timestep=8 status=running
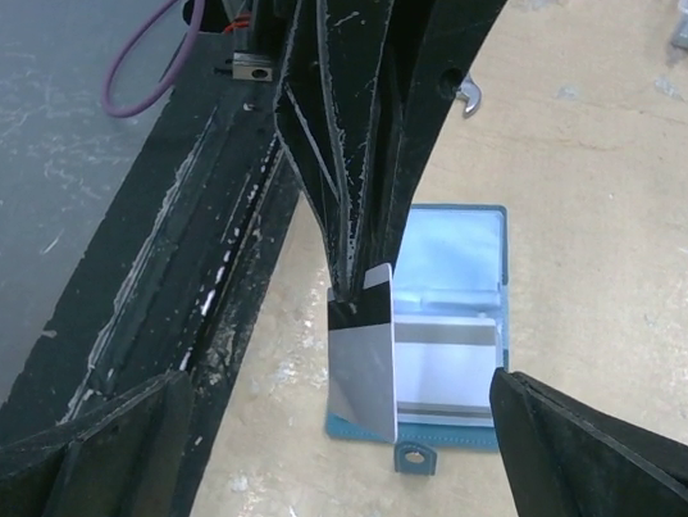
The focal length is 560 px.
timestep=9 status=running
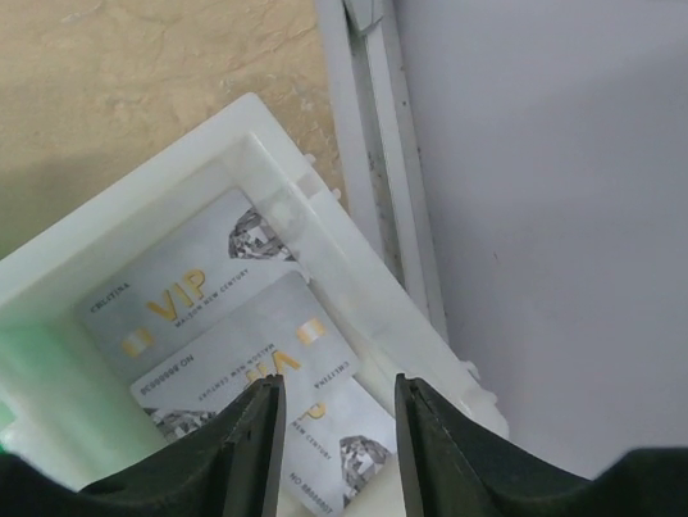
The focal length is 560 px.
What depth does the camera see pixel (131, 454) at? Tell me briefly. 195 mm.
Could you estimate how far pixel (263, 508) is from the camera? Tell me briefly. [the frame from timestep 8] Maybe 311 mm.
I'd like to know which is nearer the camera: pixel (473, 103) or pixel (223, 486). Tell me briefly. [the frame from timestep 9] Pixel (223, 486).
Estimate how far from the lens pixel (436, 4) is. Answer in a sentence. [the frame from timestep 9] It's about 279 mm away.
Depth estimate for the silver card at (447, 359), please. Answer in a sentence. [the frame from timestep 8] Its depth is about 325 mm.
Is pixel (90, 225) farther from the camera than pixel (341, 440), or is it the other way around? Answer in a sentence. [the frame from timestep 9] My answer is pixel (341, 440).
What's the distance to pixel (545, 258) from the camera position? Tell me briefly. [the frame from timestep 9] 223 mm or so.
